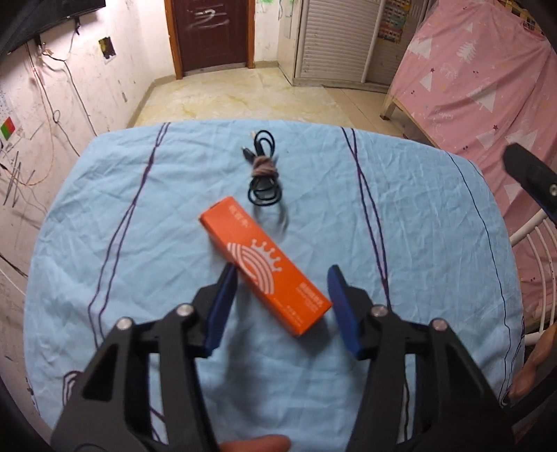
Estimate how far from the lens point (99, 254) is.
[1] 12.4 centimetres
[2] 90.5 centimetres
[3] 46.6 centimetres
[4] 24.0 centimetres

[1] 12.4 centimetres

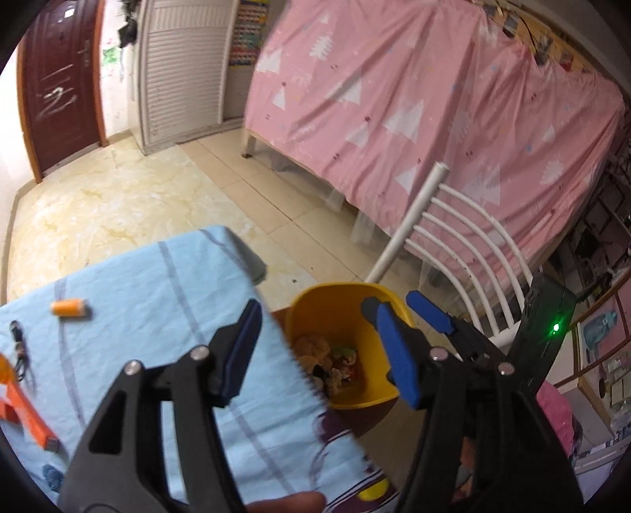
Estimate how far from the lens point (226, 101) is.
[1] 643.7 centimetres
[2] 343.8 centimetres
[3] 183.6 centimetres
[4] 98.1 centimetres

[3] 183.6 centimetres

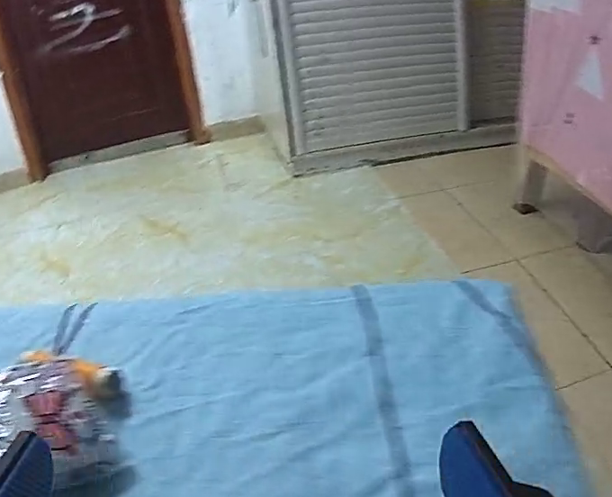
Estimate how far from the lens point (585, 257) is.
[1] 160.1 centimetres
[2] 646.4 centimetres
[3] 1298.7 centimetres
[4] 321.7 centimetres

[1] 160.1 centimetres

